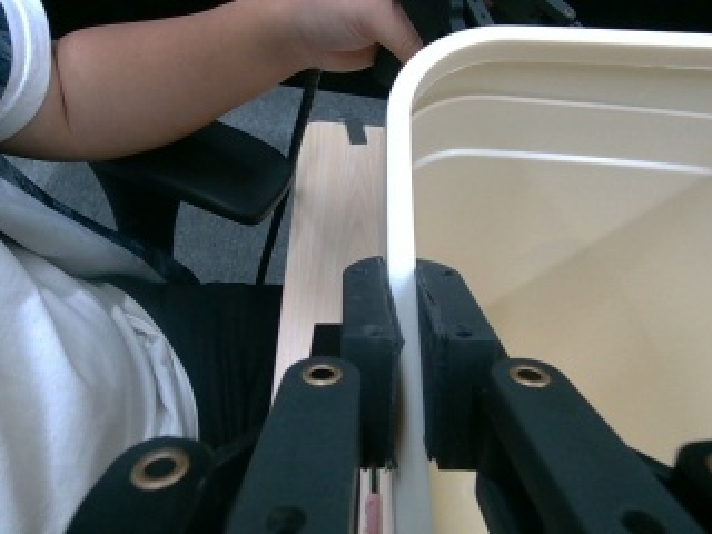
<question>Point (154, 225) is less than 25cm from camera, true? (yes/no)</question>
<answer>No.</answer>
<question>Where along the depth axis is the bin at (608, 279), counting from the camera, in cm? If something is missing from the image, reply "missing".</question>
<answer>Approx. 21.7cm.</answer>
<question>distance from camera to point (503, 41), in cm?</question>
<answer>Approx. 13.1cm.</answer>
